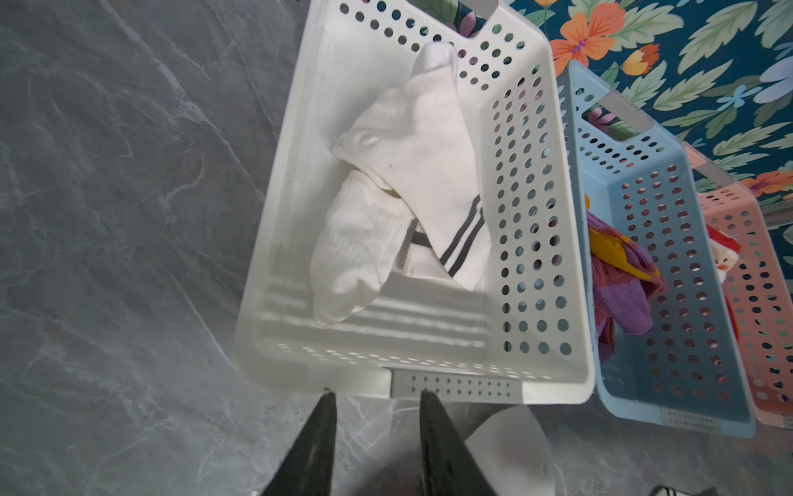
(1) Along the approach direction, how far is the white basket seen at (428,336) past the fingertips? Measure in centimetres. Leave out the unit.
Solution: 10.8
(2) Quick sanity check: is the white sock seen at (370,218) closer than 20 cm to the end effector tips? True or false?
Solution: True.
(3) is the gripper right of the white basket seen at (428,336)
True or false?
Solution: False.
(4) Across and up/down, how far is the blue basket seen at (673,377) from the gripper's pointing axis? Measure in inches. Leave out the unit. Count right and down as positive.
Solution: [12.0, 6.1]
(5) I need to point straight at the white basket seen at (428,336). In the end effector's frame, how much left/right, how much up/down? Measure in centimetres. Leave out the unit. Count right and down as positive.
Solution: [3.6, 7.2]
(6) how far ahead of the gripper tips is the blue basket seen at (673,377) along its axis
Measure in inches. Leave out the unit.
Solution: 5.5
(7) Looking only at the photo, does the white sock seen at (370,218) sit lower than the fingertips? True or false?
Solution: False.
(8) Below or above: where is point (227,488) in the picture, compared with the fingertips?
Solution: Below.
